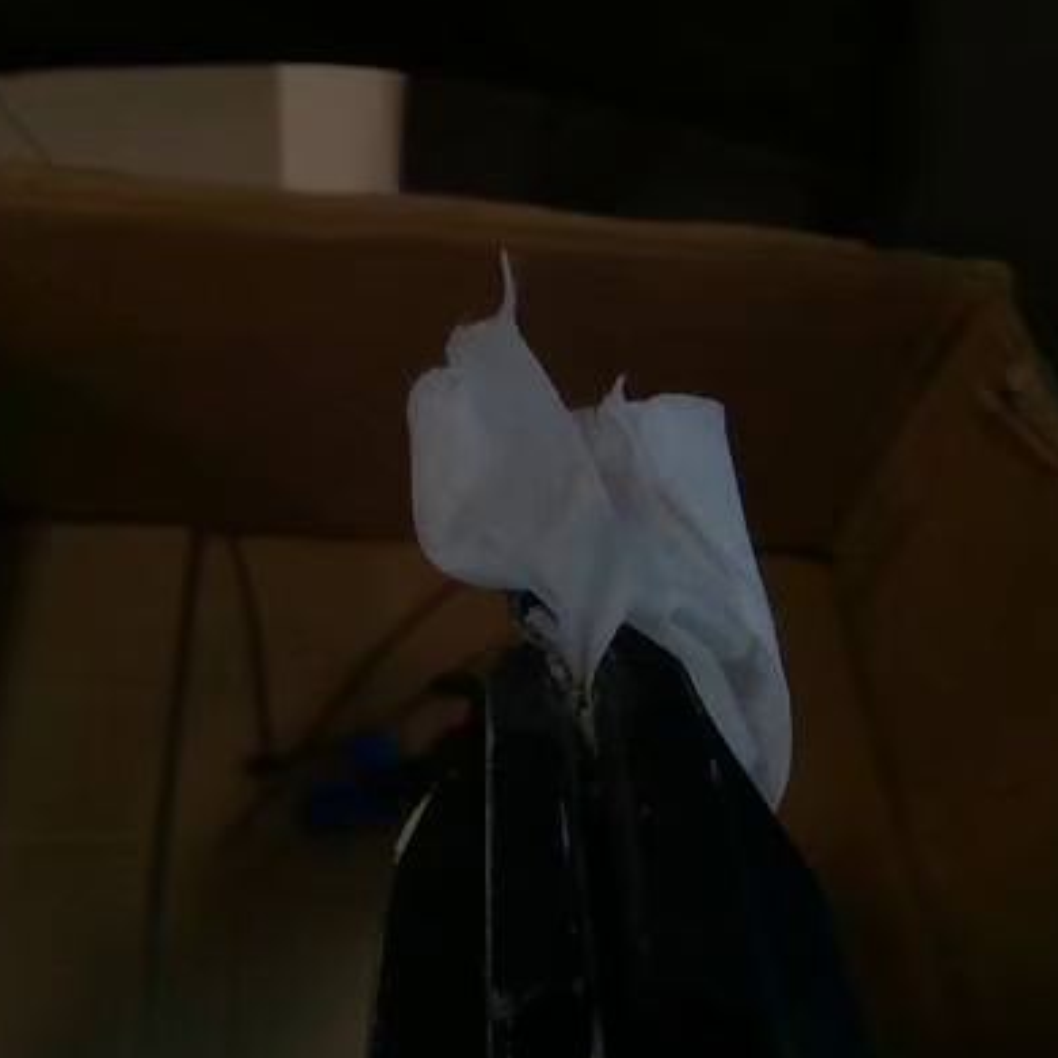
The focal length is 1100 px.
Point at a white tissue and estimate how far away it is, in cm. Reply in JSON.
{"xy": [603, 508], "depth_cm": 11.7}
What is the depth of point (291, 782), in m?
0.382
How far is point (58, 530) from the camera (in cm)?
42.7
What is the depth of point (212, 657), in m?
0.407
